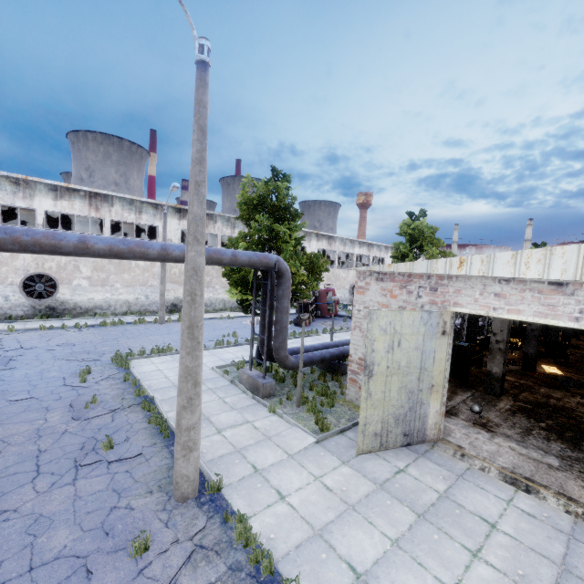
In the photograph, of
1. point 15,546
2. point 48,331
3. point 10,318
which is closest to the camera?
point 15,546

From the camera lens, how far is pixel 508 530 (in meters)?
5.76

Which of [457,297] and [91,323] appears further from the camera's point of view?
[91,323]

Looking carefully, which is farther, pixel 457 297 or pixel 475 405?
pixel 475 405

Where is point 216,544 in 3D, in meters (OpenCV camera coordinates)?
(-1.31, 4.39, 5.08)

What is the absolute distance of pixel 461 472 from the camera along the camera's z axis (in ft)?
24.4

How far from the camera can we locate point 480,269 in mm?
7578

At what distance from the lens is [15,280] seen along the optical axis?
2050 cm

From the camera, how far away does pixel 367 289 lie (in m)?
10.6

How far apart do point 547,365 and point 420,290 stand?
15066mm

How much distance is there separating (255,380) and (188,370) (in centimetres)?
583

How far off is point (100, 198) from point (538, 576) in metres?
29.3

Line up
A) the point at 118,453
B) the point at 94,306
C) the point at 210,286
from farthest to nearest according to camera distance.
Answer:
1. the point at 210,286
2. the point at 94,306
3. the point at 118,453

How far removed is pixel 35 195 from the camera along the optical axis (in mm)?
20734

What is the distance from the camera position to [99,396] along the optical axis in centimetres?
1022

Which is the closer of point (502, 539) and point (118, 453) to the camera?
point (502, 539)

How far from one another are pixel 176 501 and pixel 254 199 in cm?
1047

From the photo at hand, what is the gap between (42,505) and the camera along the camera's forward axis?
18.5 feet

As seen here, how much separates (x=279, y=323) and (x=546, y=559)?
28.3 feet

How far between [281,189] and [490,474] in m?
11.4

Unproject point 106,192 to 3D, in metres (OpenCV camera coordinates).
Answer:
(-14.65, -7.81, 23.03)

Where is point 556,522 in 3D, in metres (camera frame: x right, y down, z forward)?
(5.46, 4.76, 6.04)

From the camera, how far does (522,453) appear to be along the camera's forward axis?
8.23m
